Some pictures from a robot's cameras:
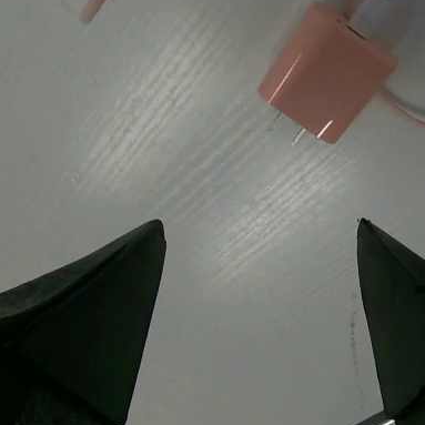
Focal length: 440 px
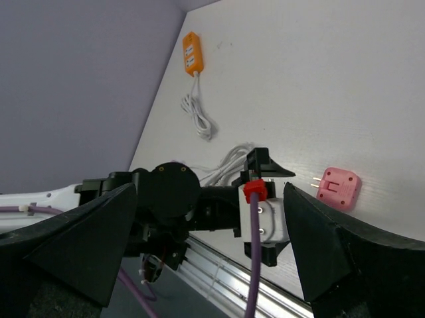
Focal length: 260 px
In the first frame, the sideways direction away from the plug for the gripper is left.
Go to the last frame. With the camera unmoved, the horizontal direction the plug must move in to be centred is left.
